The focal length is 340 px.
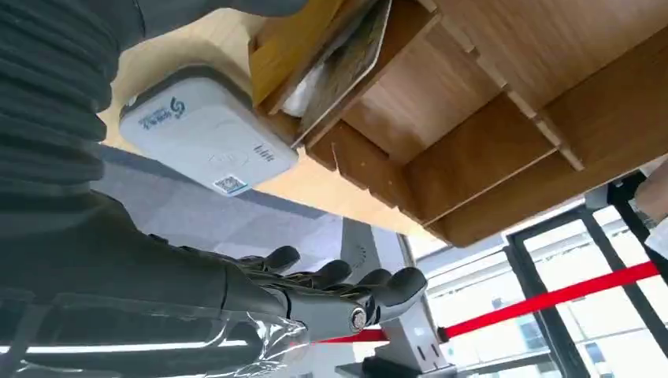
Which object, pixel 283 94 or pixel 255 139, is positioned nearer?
pixel 283 94

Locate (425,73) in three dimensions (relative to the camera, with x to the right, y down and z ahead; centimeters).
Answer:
(5.6, -7.2, 20.8)

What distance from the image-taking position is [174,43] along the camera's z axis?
0.213 metres

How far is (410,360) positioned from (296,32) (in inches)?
50.90

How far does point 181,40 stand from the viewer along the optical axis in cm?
21.3

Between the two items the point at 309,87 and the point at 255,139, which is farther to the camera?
the point at 255,139

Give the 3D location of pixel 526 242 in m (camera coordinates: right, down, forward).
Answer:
(1.806, 0.485, 3.187)

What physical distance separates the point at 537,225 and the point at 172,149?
3.573 meters

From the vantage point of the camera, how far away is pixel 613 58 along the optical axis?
0.630 ft

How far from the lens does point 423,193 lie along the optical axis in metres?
0.248

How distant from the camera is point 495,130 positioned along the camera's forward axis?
21.5cm

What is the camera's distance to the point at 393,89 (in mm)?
218

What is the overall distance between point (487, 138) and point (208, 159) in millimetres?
208

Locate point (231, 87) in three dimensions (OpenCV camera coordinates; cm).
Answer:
(-7.2, -7.3, 23.8)

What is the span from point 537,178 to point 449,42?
10.1 cm

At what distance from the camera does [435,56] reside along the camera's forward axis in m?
0.200

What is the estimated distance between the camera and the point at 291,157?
298 millimetres

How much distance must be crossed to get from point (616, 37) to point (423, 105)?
10.7cm

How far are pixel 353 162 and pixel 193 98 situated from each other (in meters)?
0.114

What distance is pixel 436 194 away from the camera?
0.239m
